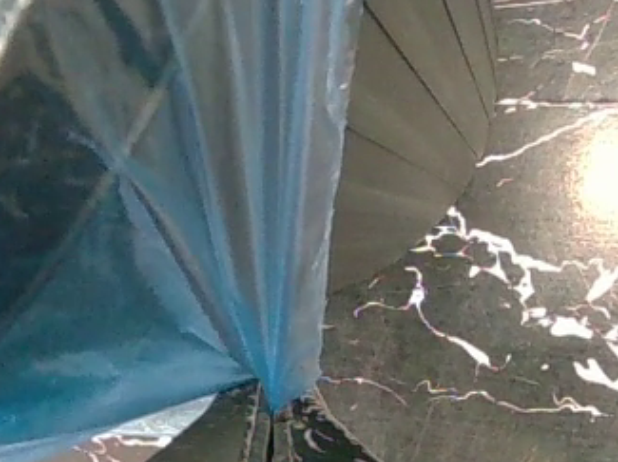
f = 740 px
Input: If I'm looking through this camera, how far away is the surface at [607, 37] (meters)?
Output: 0.289 meters.
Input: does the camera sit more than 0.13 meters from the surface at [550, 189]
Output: Yes.
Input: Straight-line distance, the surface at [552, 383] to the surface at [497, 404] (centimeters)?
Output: 2.3 centimeters.
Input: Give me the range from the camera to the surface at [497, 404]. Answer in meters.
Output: 0.295 meters.
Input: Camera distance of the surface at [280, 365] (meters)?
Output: 0.119 meters.
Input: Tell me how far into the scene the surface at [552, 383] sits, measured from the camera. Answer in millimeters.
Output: 289 millimeters.
